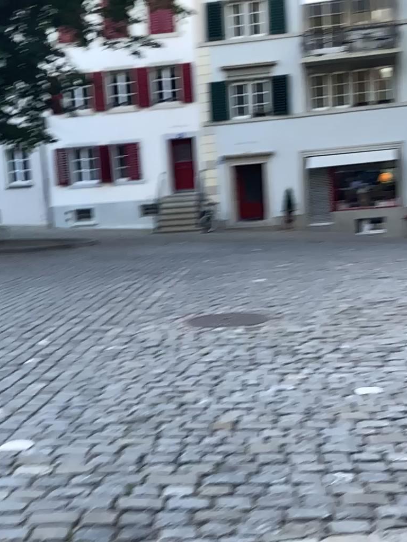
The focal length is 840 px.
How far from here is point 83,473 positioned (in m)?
3.82

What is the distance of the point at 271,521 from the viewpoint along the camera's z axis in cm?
319

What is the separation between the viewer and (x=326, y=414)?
15.0 feet

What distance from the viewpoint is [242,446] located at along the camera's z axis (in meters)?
4.12

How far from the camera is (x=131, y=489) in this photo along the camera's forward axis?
11.8ft

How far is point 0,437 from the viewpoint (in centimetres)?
439

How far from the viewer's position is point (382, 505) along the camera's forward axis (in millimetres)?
3292

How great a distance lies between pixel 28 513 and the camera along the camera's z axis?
3.36m
